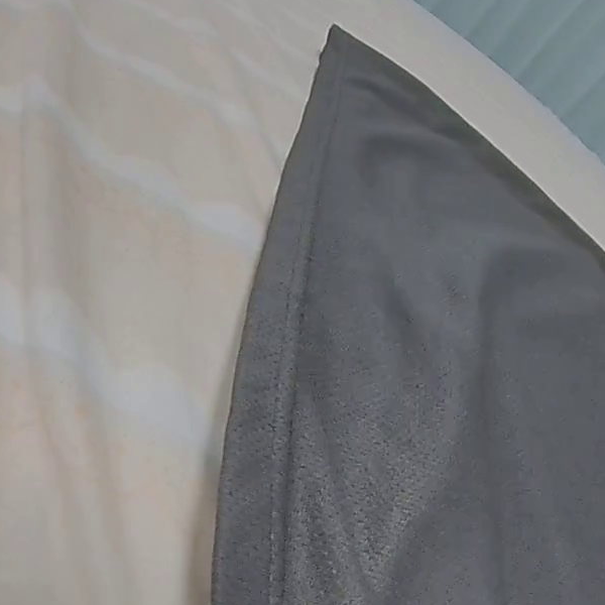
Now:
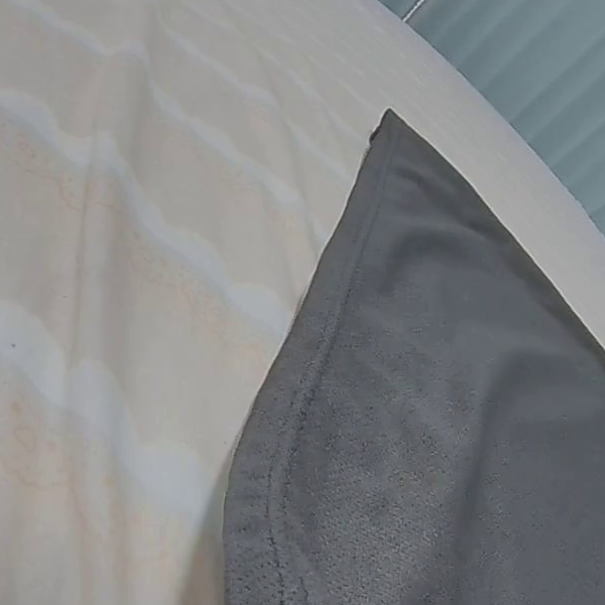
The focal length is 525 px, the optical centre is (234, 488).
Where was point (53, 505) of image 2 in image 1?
[27, 445]
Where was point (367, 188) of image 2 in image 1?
[322, 100]
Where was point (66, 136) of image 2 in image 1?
out of view
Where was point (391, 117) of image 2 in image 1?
[337, 32]
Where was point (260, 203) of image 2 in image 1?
[211, 125]
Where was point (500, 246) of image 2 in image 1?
[471, 146]
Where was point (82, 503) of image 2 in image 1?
[58, 439]
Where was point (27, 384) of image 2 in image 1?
out of view
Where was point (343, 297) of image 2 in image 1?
[312, 205]
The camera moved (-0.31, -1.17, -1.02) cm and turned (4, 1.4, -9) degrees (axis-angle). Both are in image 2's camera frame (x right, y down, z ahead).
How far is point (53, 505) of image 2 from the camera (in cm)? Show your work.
Match in image 1: (27, 445)
Lens distortion: too large to triangulate
Estimated depth: about 10.8 cm
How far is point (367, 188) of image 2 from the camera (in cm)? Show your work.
Match in image 1: (322, 100)
Lens distortion: too large to triangulate
Estimated depth: about 25.6 cm
